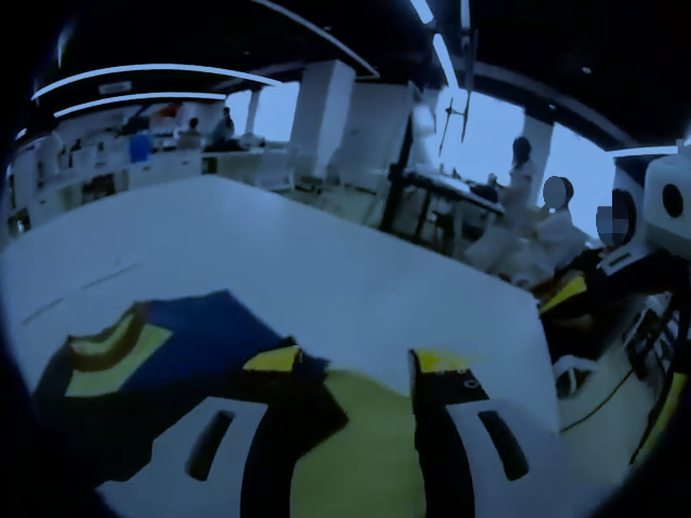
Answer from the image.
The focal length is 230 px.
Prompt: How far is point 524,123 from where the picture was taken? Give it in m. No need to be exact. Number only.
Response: 2.8

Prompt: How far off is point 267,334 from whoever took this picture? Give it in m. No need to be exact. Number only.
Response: 0.2

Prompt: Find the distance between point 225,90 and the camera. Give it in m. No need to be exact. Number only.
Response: 4.5

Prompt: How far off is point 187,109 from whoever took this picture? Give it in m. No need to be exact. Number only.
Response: 4.0

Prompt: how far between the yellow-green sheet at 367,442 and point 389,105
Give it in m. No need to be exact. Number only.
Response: 5.0

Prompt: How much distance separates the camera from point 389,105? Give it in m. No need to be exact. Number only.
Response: 4.0

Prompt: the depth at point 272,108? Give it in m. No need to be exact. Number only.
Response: 4.5

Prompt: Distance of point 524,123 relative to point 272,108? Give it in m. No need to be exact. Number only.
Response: 5.4

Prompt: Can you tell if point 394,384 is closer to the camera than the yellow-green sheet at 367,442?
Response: No.

